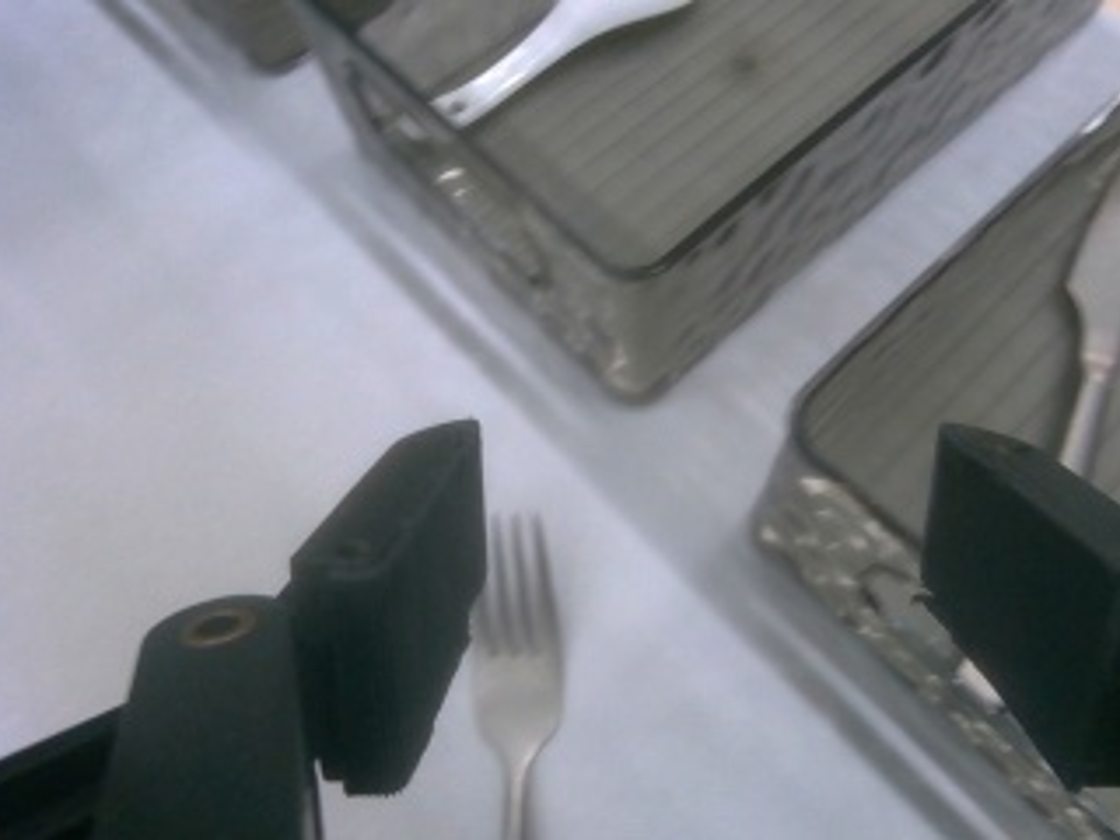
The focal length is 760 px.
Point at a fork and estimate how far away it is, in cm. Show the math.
Location: (519, 666)
Edge pixels: (474, 675), (561, 675)
Apparent size = 561 - 474 = 87 px
True size ≈ 2.4 cm
Distance = focal length * true size / apparent size = 760 * 2.4 / 87 = 21.0 cm
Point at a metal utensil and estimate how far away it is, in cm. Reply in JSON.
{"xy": [1104, 299], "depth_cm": 24.9}
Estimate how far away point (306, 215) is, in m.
0.264
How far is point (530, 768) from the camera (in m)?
0.199
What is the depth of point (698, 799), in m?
0.196
